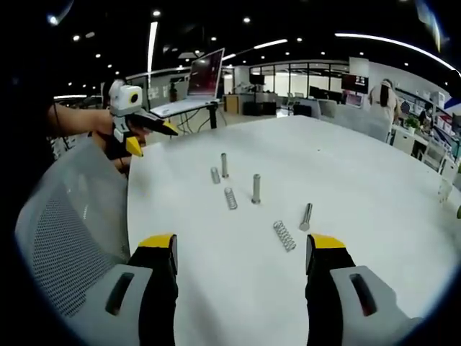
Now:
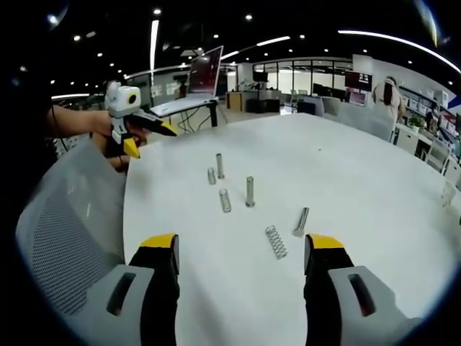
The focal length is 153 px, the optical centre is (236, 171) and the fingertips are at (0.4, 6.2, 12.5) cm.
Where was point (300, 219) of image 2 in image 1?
[305, 214]
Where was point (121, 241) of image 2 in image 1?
[126, 242]
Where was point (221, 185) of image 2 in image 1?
[226, 184]
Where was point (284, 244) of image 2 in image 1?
[292, 237]
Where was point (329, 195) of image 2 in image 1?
[330, 193]
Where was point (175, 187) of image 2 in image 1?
[179, 186]
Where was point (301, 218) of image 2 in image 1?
[305, 212]
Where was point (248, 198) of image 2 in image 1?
[254, 195]
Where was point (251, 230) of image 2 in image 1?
[256, 226]
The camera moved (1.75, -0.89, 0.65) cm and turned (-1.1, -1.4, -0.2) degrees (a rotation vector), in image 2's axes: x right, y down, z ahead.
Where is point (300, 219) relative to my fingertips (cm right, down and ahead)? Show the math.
In image 1: (305, 214)
Lens distortion: small
Corrected for the turn = (305, 214) rotated by (1.1, 1.4, 0.2) degrees = (309, 212)
Disparity in x = 309 − 300 = 9 px, too small to triangulate
Depth ≈ 22.6 cm
Right of the camera ≈ 10.5 cm
Down from the camera ≈ 8.0 cm
From the fingertips = (right, down, depth) − fingertips = (10.5, 8.0, 22.6) − (0.4, 6.2, 12.5) = (10.1, 1.8, 10.1) cm
Between the fingers? no
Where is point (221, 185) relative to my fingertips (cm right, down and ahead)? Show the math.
In image 1: (226, 184)
Lens distortion: small
Corrected for the turn = (226, 184) rotated by (1.1, 1.4, 0.2) degrees = (230, 181)
Disparity in x = 230 − 221 = 9 px, too small to triangulate
Depth ≈ 32.9 cm
Right of the camera ≈ -3.2 cm
Down from the camera ≈ 3.2 cm
From the fingertips = (right, down, depth) − fingertips = (-3.2, 3.2, 32.9) − (0.4, 6.2, 12.5) = (-3.6, -3.0, 20.4) cm
Between the fingers? no
